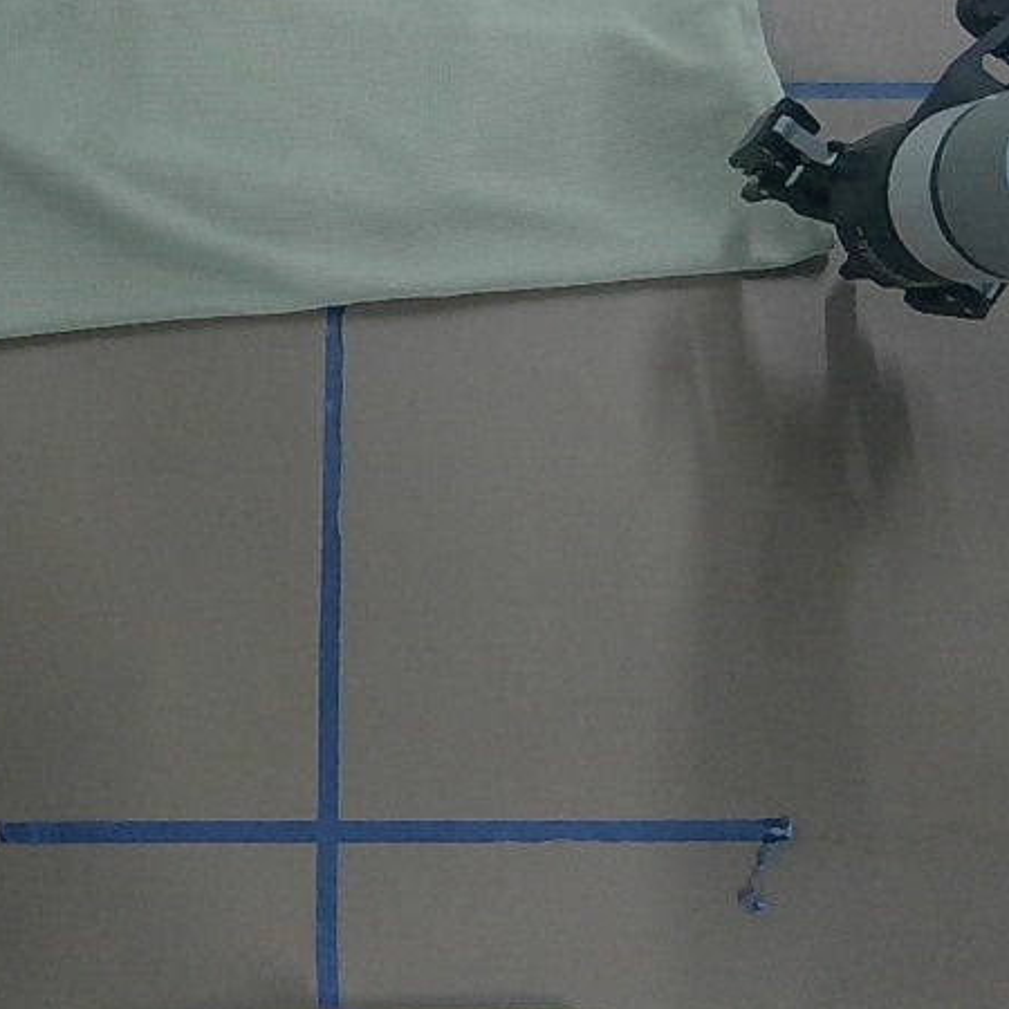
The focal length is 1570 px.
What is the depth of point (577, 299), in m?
0.857
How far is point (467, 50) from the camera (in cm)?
88.6
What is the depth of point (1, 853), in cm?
75.6
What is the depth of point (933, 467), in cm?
82.4
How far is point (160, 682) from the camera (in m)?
0.783
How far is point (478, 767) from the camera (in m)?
0.767
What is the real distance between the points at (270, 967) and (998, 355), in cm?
49.3
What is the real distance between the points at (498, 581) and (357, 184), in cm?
22.7
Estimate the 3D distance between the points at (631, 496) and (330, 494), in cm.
15.7
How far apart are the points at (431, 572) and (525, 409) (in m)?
0.100
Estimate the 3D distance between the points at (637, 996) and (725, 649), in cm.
16.9
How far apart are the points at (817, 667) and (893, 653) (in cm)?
4.0
